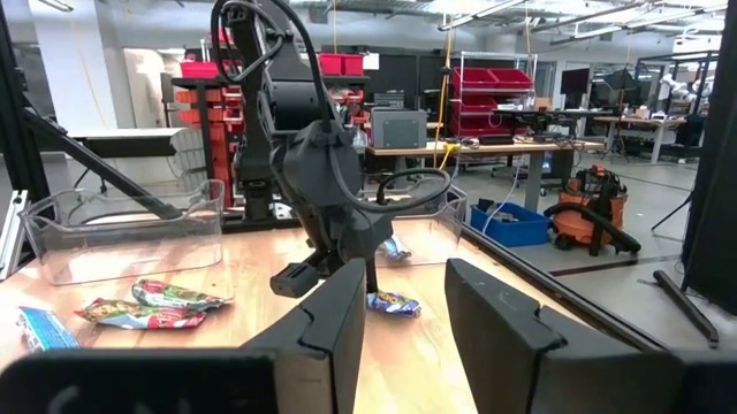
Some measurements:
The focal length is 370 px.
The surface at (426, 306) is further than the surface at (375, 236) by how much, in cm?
about 8.1 centimeters

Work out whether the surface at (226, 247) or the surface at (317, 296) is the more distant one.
the surface at (226, 247)

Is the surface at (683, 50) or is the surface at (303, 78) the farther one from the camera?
the surface at (683, 50)

